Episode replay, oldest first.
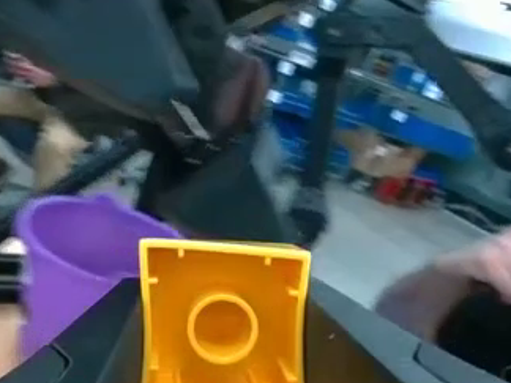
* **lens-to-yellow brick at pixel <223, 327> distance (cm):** 10.1
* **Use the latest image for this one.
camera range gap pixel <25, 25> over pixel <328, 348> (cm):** 4.2
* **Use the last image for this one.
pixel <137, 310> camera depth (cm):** 8.7
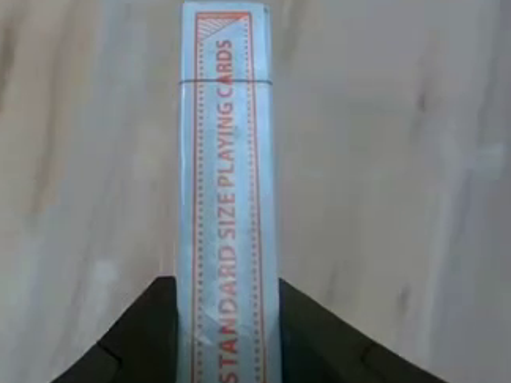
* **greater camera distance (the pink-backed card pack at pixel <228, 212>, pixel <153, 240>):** pixel <153, 240>
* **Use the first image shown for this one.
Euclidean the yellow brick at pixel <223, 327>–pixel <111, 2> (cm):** 8.3
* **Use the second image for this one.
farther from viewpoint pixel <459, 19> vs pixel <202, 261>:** pixel <459, 19>
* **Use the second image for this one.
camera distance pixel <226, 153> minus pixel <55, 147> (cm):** -7.9
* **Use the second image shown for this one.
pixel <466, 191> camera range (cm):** 20.7
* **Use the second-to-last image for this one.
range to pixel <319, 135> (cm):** 71.8
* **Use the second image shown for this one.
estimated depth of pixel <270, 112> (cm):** 10.1
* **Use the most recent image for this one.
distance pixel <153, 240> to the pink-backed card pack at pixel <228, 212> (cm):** 9.0
